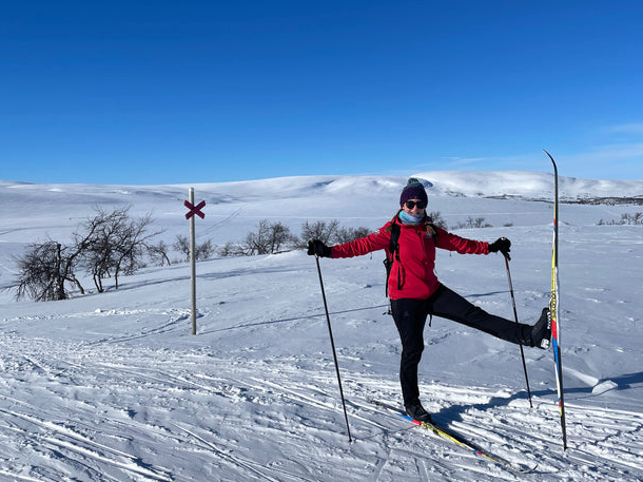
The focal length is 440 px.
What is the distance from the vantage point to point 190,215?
8.08 meters

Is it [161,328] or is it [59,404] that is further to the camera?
[161,328]

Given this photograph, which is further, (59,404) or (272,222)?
(272,222)

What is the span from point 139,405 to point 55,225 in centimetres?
6314

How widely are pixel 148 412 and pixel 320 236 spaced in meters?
29.4

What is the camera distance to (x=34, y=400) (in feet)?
15.7

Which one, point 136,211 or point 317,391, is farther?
point 136,211

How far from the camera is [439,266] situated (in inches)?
544

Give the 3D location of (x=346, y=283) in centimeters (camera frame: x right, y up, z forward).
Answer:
(66, -110, 1152)

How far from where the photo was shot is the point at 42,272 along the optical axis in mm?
18500

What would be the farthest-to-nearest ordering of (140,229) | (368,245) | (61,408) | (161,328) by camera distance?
1. (140,229)
2. (161,328)
3. (61,408)
4. (368,245)

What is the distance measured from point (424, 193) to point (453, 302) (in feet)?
3.10

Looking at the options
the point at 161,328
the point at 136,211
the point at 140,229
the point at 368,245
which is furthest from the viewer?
the point at 136,211

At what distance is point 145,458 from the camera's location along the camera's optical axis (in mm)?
3410

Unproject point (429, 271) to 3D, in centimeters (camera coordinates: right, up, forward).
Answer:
(93, -26, 372)

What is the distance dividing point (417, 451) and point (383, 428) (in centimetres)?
46

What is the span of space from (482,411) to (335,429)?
1335mm

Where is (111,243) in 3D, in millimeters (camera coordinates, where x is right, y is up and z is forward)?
(-8970, -88, 19290)

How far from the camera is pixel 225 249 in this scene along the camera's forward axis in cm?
3583

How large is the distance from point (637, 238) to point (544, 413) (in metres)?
17.9

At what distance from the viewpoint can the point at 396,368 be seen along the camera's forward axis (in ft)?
17.5

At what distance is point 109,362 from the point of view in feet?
20.8

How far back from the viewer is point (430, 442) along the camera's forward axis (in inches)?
136
